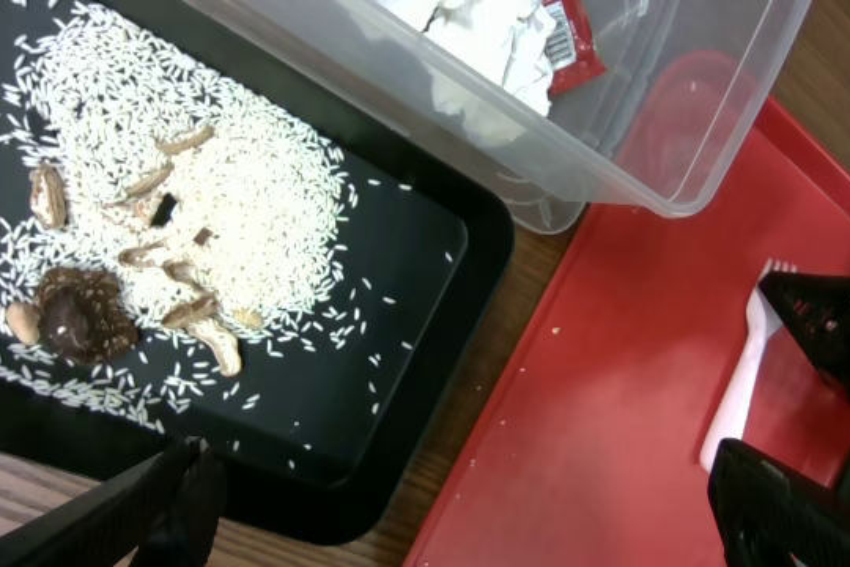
Prompt: To point the jaws dead-on at the red snack wrapper near (572,54), how much should they move horizontally and vertically in the gripper's own frame? Reply in plain English.
Response: 0.058m right and 0.063m up in the end effector's frame.

Prompt: Is the gap between the fingertips and the thin white plastic fork near (761,317) smaller than 0.2m?
Response: nope

Prompt: how far in front of the tool tip is the red snack wrapper near (572,54), along the approach
Reply in plain English.
Response: Close to 0.241m.

